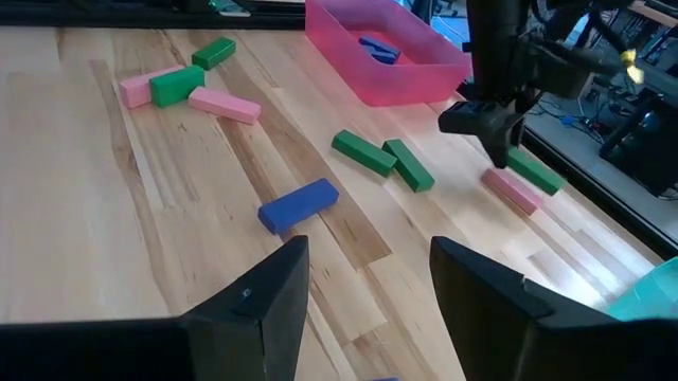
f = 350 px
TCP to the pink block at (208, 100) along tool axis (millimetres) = 296
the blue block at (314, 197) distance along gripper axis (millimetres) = 200
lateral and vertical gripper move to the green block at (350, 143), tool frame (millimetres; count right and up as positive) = [-8, -31]
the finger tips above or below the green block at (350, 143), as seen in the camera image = below
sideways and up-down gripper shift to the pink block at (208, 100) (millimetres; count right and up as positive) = [-165, 16]
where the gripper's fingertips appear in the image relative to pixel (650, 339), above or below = above
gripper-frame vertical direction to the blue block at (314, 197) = down
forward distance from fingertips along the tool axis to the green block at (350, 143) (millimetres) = 287
